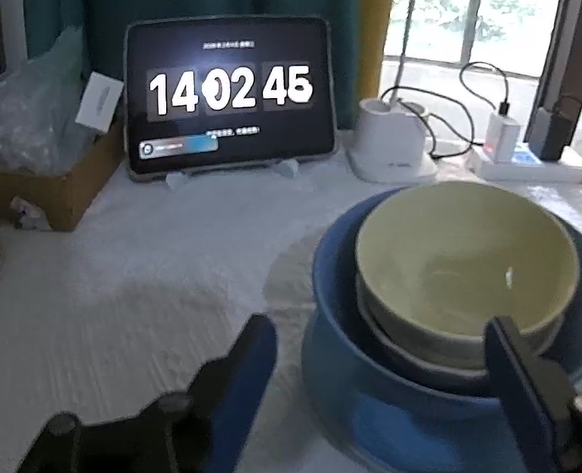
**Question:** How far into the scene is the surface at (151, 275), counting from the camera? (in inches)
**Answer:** Roughly 13.0 in.

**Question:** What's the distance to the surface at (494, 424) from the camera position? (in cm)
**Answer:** Depth: 19.0 cm.

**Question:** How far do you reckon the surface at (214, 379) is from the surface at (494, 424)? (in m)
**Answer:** My estimate is 0.179 m.

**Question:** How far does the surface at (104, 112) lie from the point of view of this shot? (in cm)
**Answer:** 35.3 cm.

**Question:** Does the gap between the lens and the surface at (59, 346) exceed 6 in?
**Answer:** yep

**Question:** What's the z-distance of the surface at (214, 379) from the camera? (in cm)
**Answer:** Roughly 9.2 cm.

